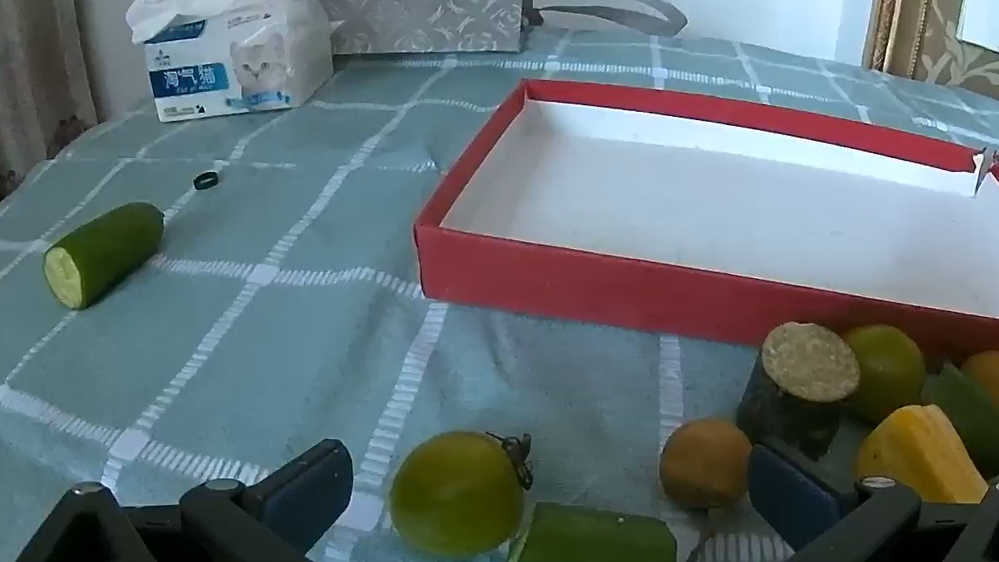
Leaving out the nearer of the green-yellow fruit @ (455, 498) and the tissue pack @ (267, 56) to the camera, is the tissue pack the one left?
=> yes
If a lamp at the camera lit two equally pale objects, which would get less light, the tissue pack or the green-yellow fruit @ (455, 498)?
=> the tissue pack
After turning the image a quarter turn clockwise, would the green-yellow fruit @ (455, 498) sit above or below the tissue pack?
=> below
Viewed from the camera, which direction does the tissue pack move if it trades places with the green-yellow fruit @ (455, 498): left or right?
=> right
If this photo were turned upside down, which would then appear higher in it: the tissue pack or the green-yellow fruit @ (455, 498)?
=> the green-yellow fruit
